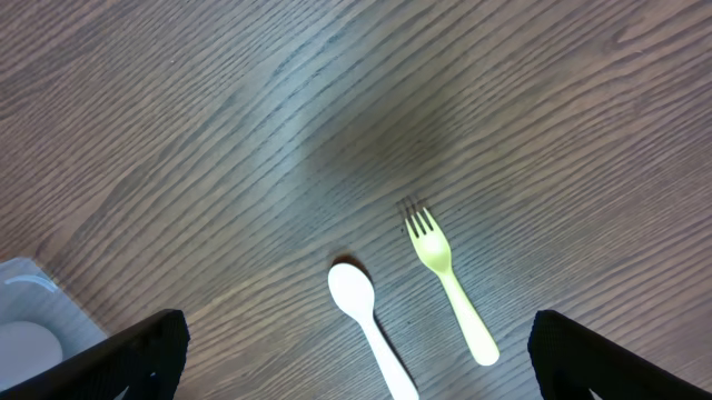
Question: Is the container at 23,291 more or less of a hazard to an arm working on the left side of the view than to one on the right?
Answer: more

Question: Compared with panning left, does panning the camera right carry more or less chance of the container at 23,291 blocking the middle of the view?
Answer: less

